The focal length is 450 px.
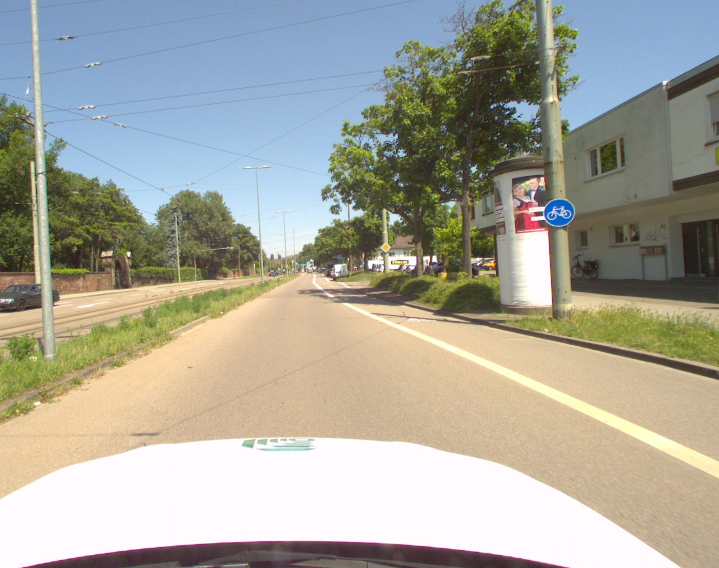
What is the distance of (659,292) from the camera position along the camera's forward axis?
52.2 ft

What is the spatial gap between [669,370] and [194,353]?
723 centimetres

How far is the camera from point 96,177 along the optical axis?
141 ft

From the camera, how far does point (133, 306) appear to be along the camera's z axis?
835 inches

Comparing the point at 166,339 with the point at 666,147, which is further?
the point at 666,147

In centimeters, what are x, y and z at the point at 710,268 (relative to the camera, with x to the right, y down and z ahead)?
(1235, -61, 1928)

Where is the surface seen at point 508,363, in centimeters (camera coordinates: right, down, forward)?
(213, 118, 742)

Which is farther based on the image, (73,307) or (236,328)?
(73,307)

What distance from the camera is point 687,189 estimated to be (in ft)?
56.8

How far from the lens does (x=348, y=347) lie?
8853mm

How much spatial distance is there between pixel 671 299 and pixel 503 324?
543 centimetres

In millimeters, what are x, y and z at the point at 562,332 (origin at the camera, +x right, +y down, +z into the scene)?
(3824, 931, 9928)

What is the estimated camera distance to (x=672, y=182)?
17.3 m

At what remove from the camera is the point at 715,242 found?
62.2 ft

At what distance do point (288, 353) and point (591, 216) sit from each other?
21.6m

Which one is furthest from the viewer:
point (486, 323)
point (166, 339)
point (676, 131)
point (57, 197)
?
point (57, 197)

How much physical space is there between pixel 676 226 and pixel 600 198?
8.90 feet

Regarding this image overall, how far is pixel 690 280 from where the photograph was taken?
19.0m

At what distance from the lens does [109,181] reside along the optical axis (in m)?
50.7

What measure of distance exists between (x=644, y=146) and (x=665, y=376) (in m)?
14.3

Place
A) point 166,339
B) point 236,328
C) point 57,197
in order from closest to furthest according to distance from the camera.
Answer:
point 166,339 → point 236,328 → point 57,197

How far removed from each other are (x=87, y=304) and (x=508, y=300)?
2335cm
